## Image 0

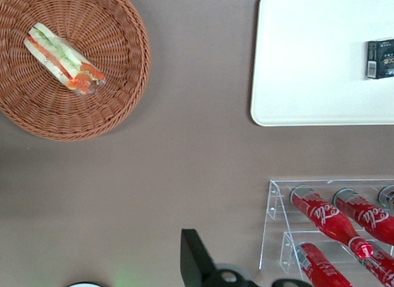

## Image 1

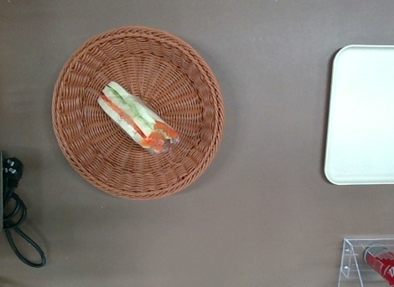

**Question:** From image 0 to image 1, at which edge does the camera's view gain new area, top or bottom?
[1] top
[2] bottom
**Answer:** 1

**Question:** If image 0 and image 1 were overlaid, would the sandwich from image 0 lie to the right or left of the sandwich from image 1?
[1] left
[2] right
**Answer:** 1

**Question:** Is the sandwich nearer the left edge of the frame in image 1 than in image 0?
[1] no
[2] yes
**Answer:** 1

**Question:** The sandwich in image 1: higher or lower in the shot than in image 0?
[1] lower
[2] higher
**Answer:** 1

